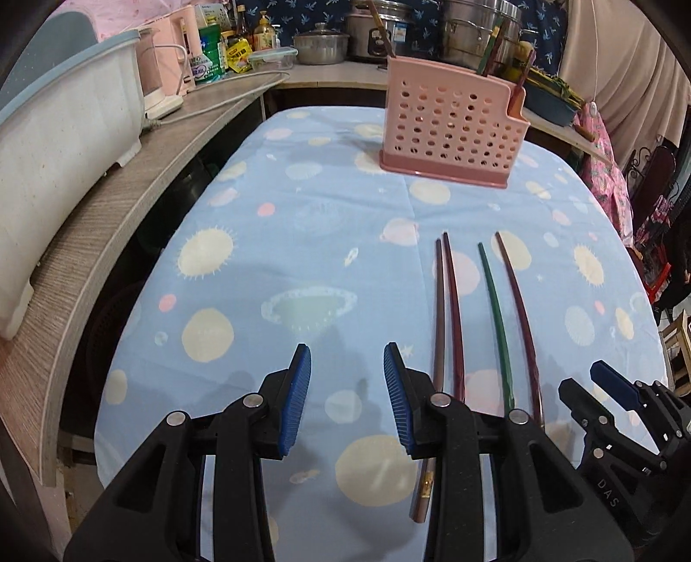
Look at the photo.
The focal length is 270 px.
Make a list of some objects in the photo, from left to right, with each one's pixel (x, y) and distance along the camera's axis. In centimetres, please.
- brown chopstick: [422, 493], 12.5 cm
- pink plastic basket: [443, 121], 24.8 cm
- brown chopstick: [457, 350], 18.3 cm
- green chopstick: [508, 397], 15.9 cm
- brown chopstick: [533, 371], 16.8 cm

